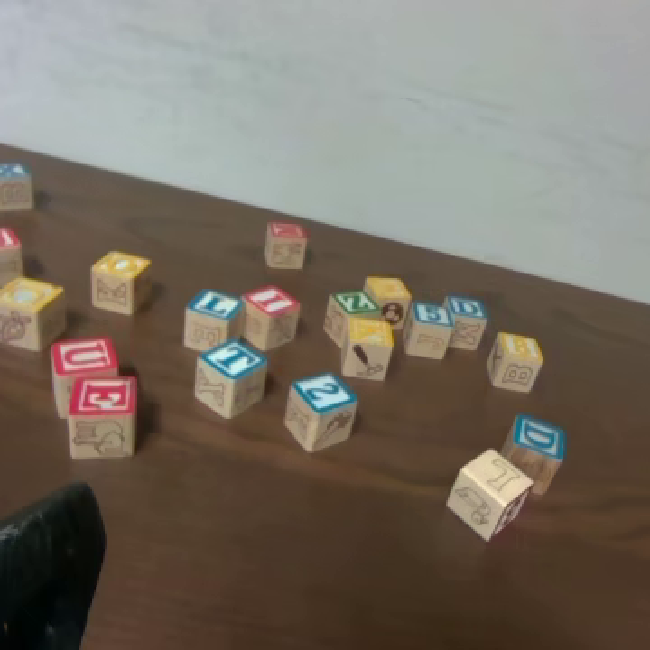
If I drew a straight line from the cube at (322, 399) to the block at (492, 488), how long would it be? In inches, please. Tell me briefly. -> Roughly 4.1 inches in a straight line.
Would you mind estimating how wide the cube at (322, 399) is? In inches, please. Tell me briefly. -> About 1.8 inches across.
What's the camera's distance to the block at (492, 488)? In inches, please. Tell me briefly. -> 12.1 inches.
